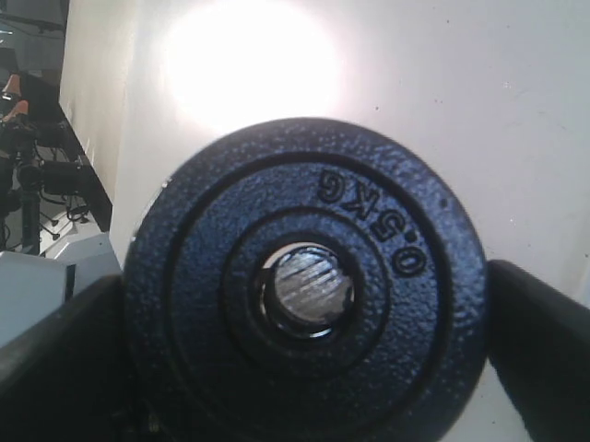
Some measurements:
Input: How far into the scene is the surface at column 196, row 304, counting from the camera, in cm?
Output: About 8.7 centimeters.
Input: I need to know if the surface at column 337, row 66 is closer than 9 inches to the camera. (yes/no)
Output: No.
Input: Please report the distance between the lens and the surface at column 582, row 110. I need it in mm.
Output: About 207 millimeters.
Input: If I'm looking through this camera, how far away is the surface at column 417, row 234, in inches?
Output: About 3.5 inches.
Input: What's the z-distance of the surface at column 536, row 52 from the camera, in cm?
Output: About 22.8 centimeters.
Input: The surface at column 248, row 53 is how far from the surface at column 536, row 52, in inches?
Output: About 13.1 inches.
